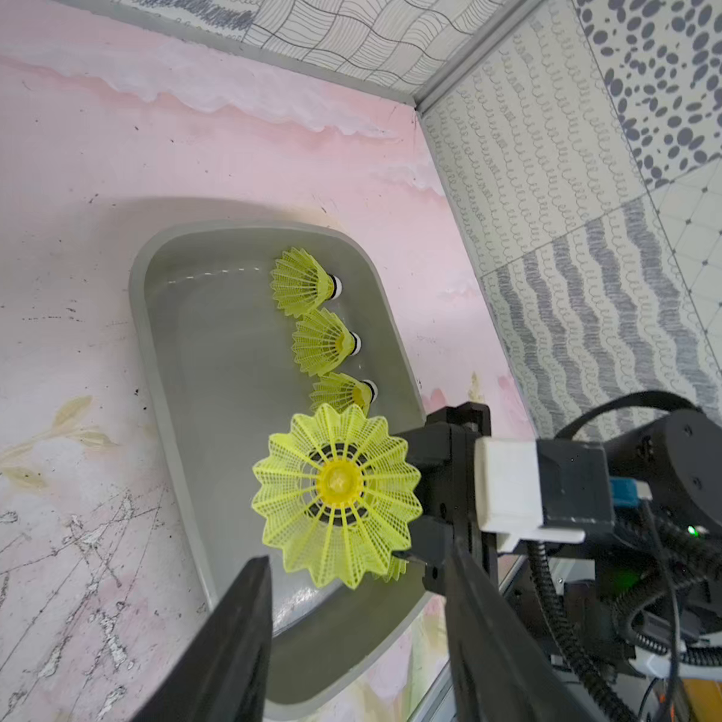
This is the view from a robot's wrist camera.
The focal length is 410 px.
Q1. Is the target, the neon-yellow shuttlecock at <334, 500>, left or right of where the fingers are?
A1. Pretty sure it's left.

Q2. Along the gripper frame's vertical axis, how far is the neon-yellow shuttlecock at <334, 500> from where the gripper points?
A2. Move 0.036 m down.

